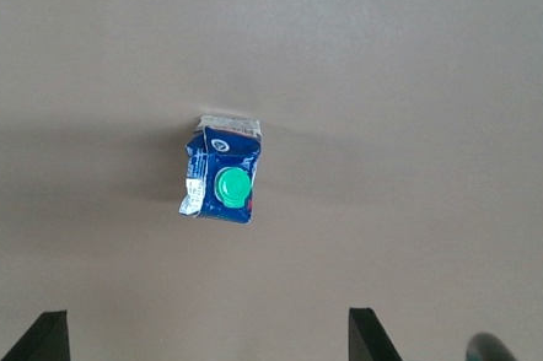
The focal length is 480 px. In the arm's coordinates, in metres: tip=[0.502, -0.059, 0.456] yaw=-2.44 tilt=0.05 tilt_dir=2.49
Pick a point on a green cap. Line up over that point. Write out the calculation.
Green cap: at (232, 182)
Spot straight below the gripper: (221, 163)
Gap right in the image ≈ 0.010 m
Gap up in the image ≈ -0.016 m
Image right, in the arm's axes = (cos(yaw), sin(yaw)) = (cos(-2.44), sin(-2.44)) = (-0.764, -0.645)
Image up, in the arm's axes = (-sin(yaw), cos(yaw)) = (0.645, -0.764)
Move = gap right × image right + gap up × image up = 0.010 × (-0.764, -0.645) + (-0.016) × (0.645, -0.764) = (-0.018, 0.006) m
Target = tip + move = (0.502, -0.059) + (-0.018, 0.006) = (0.484, -0.053) m
Distance to move = √((-0.018)² + 0.006²) = 0.019 m
Lined up before moving (within 0.02 m)? 0.019 < 0.02, so yes
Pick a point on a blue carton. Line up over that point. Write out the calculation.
Blue carton: at (225, 147)
Spot straight below the gripper: (221, 163)
Gap right in the image ≈ 0.004 m
Gap up in the image ≈ 0.011 m
Image right, in the arm's axes = (cos(yaw), sin(yaw)) = (cos(-2.44), sin(-2.44)) = (-0.764, -0.645)
Image up, in the arm's axes = (-sin(yaw), cos(yaw)) = (0.645, -0.764)
Move = gap right × image right + gap up × image up = 0.004 × (-0.764, -0.645) + 0.011 × (0.645, -0.764) = (0.004, -0.011) m
Target = tip + move = (0.502, -0.059) + (0.004, -0.011) = (0.506, -0.070) m
Distance to move = √(0.004² + (-0.011)²) = 0.012 m
Lined up before moving (within 0.02 m)? 0.012 < 0.02, so yes
